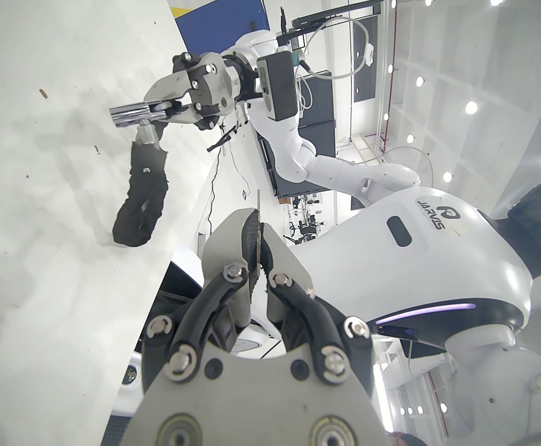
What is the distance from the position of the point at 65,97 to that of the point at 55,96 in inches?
0.55

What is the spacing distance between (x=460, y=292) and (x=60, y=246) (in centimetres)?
51.0

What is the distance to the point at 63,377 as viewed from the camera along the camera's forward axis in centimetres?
18.4

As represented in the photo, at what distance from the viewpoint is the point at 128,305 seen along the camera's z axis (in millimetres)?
278

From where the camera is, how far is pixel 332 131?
13.259 ft

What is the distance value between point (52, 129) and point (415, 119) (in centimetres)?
620.9

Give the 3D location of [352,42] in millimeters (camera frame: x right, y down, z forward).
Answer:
(2163, -4257, 4377)

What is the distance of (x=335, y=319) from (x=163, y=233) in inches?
14.28

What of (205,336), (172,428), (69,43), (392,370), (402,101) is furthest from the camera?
(402,101)

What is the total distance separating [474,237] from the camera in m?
0.282

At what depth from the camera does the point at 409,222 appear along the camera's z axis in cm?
34.0

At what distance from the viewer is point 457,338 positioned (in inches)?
10.82

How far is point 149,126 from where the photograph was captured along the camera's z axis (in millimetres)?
200

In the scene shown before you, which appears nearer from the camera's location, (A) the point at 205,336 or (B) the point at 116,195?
(A) the point at 205,336

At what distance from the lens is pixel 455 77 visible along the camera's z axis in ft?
10.446

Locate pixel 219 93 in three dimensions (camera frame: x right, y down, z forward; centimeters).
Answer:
(-5.1, -17.3, 25.7)

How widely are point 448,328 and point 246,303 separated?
14.44 inches

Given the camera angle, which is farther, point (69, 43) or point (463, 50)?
point (463, 50)

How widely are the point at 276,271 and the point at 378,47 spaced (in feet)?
22.503

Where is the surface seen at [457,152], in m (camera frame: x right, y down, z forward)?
(3.761, -1.396, 3.554)

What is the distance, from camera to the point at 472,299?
0.256 m

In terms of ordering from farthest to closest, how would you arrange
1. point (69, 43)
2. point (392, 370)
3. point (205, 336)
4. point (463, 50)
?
1. point (392, 370)
2. point (463, 50)
3. point (69, 43)
4. point (205, 336)
